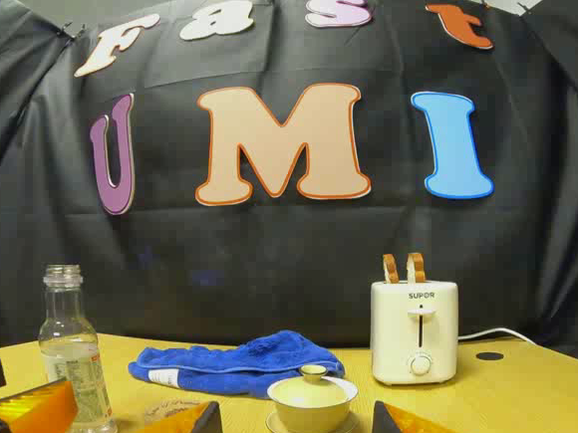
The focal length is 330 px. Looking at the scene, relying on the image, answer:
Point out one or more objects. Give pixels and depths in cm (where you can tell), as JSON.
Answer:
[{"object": "coaster", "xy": [167, 411]}, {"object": "bottle", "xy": [75, 356], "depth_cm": 21.8}, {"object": "teacup", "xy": [314, 403], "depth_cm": 24.2}]

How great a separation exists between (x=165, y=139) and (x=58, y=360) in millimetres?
636

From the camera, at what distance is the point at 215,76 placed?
0.753 m

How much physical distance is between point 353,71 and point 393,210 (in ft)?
1.354

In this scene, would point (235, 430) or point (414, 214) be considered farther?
point (414, 214)

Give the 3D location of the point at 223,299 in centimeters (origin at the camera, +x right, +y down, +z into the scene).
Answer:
(-14.9, 20.7, 67.9)

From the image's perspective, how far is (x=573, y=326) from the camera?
50.5cm

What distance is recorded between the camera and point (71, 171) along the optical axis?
76.6 centimetres

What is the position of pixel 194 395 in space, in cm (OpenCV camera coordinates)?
(-13.9, 28.0, 36.8)

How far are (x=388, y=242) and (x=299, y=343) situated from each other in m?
0.301

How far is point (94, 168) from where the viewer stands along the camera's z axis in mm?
755

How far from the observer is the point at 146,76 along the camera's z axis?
789mm

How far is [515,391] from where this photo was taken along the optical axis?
28.6 cm

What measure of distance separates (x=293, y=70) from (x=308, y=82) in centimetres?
6.2

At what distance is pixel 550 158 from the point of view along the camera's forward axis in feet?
1.930

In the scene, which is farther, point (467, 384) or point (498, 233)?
point (498, 233)

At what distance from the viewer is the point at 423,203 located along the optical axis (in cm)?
63.7

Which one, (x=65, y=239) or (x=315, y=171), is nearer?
(x=315, y=171)
